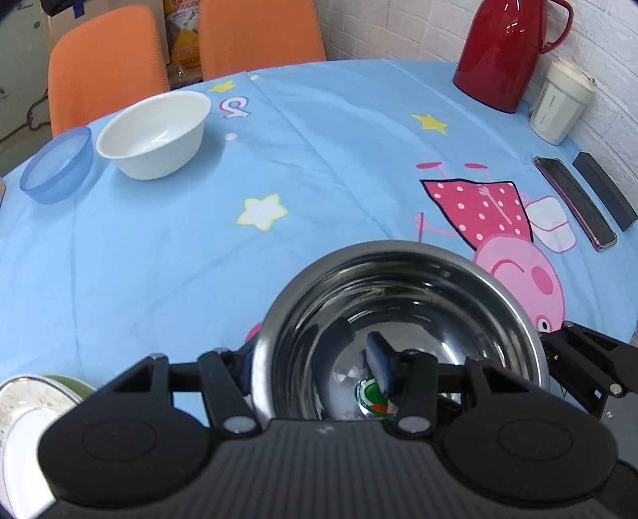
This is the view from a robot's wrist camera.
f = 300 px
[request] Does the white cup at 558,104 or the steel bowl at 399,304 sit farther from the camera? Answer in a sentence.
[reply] From the camera's viewpoint, the farther of the white cup at 558,104 and the steel bowl at 399,304 is the white cup.
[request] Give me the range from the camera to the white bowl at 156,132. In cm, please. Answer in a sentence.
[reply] The estimated depth of the white bowl at 156,132 from the camera is 25 cm.
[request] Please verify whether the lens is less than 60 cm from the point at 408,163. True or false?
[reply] True.
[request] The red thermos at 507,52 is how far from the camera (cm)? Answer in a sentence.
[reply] Seen from the camera, the red thermos at 507,52 lies at a depth of 32 cm.
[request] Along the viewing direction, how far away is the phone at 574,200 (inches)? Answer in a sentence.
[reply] Measured from the camera, the phone at 574,200 is 11 in away.
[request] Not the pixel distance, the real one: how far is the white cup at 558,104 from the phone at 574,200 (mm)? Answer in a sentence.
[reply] The estimated distance from the phone at 574,200 to the white cup at 558,104 is 181 mm.
